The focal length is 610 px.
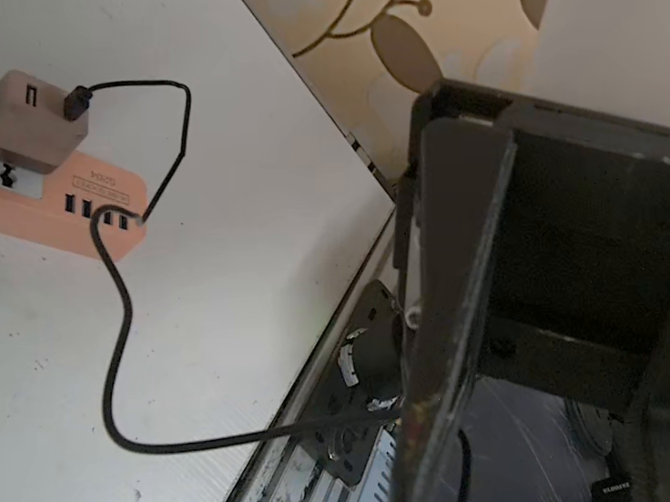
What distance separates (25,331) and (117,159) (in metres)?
0.140

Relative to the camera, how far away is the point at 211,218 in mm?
514

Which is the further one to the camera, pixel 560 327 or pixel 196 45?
pixel 196 45

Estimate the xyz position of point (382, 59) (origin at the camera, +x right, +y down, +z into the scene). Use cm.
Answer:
(6.3, -20.7, 73.3)

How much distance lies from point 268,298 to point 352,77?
0.341 meters

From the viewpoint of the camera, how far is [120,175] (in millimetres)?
434

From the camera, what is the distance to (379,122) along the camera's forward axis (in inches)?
30.43

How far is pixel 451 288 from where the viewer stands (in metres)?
0.111

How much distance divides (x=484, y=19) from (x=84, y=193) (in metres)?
0.452

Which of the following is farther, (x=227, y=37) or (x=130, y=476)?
(x=227, y=37)

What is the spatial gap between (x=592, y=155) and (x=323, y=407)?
39.6 cm

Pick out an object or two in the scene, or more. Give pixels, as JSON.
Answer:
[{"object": "black charging cable", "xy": [118, 342]}]

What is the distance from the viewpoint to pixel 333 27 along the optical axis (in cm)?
73.6

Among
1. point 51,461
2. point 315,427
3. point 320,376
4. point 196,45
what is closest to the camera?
point 51,461

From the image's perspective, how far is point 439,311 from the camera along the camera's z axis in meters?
0.109

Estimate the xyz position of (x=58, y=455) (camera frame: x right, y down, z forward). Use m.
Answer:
(-0.146, 0.106, 0.364)

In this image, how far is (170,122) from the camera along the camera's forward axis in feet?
1.733

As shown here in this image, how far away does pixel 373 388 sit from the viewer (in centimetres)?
51.8
